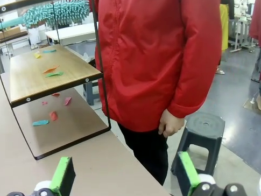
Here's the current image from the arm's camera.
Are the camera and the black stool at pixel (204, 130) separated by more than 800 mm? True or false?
True

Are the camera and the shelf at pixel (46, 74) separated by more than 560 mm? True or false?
False

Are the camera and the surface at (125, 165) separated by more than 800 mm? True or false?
False

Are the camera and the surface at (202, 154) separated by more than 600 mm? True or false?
True

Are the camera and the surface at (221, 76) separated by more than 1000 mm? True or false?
True

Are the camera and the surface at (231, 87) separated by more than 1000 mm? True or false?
True

